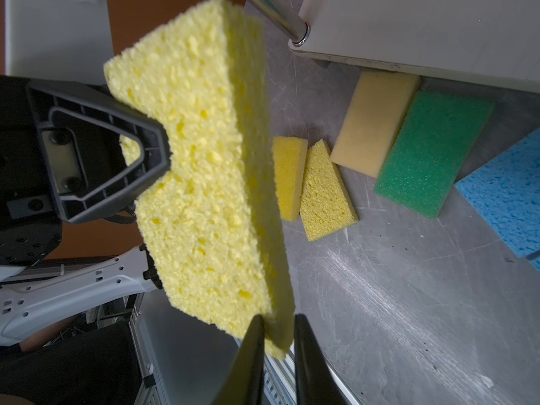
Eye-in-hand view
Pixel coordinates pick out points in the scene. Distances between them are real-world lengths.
The vector from the spot at 25,109 to the spot at 466,285 has a length of 13.5 inches.
From the viewpoint, the spot at 294,139 is farther than the spot at 466,285 by approximately 4.3 inches.
The actual distance between the spot at 230,207 and the spot at 346,327 is close to 11.3 inches.
From the lens, the spot at 25,109 is about 4.1 inches away.
In this image, the spot at 319,297 is behind the spot at 230,207 by roughly 9.6 inches.
The actual distance between the spot at 319,297 and the spot at 448,276 is close to 6.4 inches.
The spot at 346,327 appears at a camera distance of 11.8 inches.
The spot at 448,276 is at a depth of 9.0 inches.
